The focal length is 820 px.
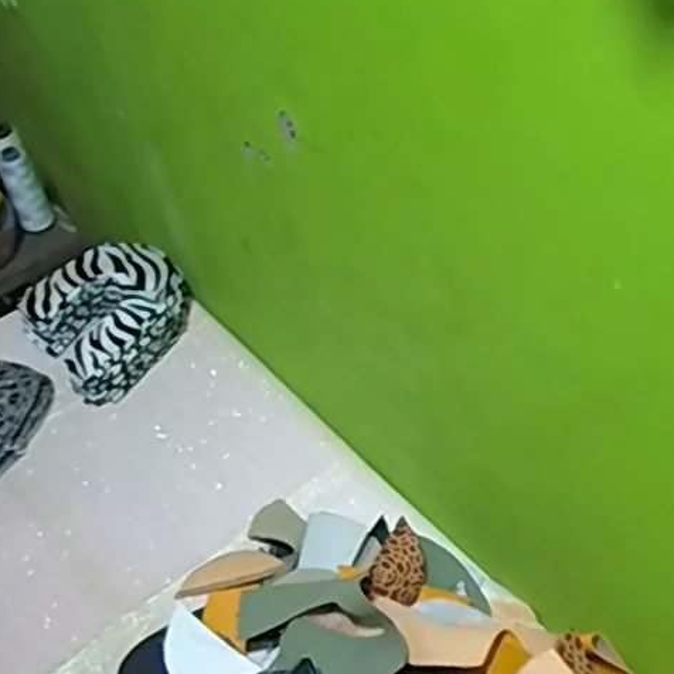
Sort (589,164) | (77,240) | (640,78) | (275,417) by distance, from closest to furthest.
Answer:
(640,78) → (589,164) → (275,417) → (77,240)

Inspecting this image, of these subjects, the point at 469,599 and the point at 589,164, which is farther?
the point at 469,599

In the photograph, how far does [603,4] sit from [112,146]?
0.71 m

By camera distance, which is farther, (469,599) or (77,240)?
(77,240)

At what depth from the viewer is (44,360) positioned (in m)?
0.91

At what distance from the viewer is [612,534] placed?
1.924 feet

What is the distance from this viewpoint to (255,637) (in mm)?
664

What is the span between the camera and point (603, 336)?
46.0 cm

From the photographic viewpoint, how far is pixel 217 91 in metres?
0.90

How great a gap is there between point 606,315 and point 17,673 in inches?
21.82

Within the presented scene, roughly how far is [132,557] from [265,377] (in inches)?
9.81

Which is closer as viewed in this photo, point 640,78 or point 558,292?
point 640,78

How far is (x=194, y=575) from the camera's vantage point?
0.72m

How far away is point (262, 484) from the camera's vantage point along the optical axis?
0.80 m

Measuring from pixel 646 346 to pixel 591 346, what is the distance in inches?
1.83

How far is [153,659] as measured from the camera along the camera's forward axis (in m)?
0.67

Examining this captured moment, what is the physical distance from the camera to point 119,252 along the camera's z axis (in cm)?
92.0

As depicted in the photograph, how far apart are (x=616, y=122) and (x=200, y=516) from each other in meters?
0.54

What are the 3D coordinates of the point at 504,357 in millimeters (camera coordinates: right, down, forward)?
(112, 15, 557)

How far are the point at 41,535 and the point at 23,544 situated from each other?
0.02 metres

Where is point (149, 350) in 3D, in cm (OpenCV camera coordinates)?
(-20.6, 1.6, 88.8)

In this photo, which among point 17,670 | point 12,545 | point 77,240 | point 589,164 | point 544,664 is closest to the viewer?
point 589,164

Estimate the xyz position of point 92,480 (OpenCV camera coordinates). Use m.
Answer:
(-0.246, 0.145, 0.808)
